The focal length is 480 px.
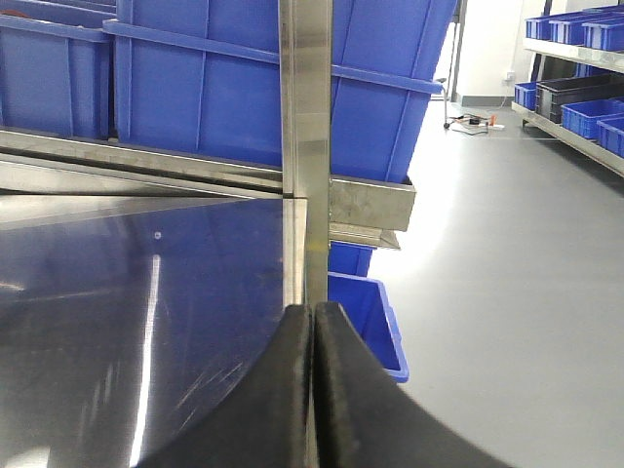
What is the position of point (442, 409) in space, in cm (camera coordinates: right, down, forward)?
(37.4, 55.2, 140.1)

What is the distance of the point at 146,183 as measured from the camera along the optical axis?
2.213 feet

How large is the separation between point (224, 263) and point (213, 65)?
33.2cm

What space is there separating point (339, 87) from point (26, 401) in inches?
21.25

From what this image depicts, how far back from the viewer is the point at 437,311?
184.4 centimetres

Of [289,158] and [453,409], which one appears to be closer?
[289,158]

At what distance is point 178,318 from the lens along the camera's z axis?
397mm

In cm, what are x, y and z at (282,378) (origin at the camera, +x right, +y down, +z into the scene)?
(-0.5, 2.7, 8.2)

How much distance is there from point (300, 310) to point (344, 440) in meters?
0.050

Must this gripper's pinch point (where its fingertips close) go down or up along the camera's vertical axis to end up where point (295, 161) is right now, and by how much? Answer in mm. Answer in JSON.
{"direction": "up", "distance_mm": 106}

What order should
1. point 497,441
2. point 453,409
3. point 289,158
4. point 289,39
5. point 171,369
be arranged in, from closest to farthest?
1. point 171,369
2. point 289,39
3. point 289,158
4. point 497,441
5. point 453,409

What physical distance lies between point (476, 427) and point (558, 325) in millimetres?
641

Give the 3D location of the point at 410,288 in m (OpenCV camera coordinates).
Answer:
(0.407, 0.291, 1.994)

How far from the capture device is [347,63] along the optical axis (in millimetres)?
685

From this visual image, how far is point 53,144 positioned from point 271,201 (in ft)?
1.063

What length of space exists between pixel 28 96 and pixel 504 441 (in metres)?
1.339

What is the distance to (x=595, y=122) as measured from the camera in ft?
10.385

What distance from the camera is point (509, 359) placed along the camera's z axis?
1.596 meters

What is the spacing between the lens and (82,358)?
0.349 metres

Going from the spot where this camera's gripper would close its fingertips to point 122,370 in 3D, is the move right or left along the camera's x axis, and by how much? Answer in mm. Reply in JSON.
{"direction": "left", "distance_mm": 132}

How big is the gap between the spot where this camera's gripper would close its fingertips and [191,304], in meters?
0.316

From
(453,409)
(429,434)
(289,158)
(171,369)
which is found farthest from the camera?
(453,409)

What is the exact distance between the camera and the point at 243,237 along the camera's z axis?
545 mm

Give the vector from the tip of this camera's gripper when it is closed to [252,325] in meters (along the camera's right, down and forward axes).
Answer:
(-0.049, 0.057, 0.270)

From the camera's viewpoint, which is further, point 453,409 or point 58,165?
point 453,409

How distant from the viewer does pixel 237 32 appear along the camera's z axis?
2.196 ft

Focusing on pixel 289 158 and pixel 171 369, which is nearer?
pixel 171 369
